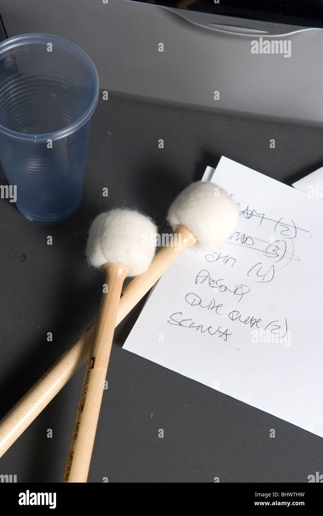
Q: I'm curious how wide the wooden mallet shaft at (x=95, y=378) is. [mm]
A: ~12 mm
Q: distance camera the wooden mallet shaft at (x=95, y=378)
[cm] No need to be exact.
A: ~35 cm
